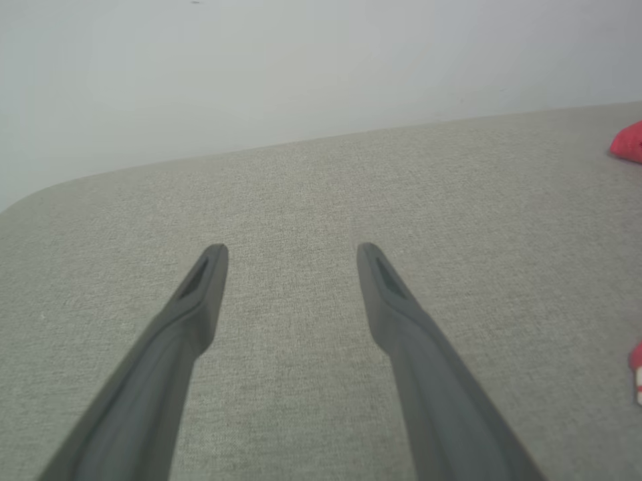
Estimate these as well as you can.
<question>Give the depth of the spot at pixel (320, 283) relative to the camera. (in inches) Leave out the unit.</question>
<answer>8.2</answer>
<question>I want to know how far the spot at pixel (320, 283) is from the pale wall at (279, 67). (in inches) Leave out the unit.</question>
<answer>16.3</answer>
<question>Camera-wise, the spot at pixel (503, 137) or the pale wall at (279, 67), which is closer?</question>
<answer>spot at pixel (503, 137)</answer>
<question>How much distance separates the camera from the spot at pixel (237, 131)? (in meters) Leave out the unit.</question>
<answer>0.544</answer>
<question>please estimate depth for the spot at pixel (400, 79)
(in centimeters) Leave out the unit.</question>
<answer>52.3</answer>
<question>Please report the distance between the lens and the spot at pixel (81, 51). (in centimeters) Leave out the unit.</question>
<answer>44.4</answer>
